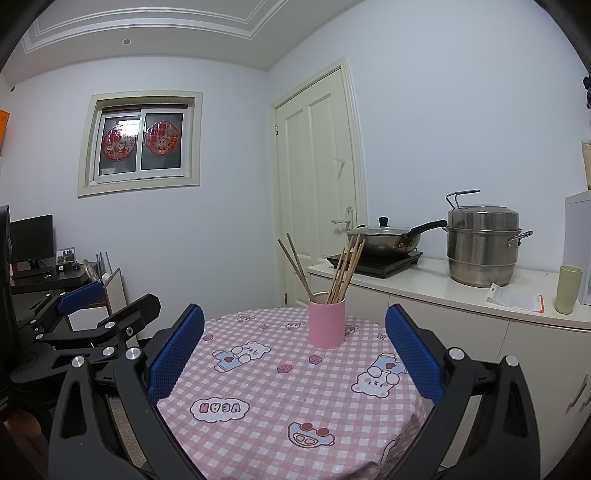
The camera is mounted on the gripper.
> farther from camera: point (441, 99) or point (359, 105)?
point (359, 105)
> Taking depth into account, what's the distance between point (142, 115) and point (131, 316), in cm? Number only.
205
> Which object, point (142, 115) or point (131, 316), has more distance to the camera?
point (142, 115)
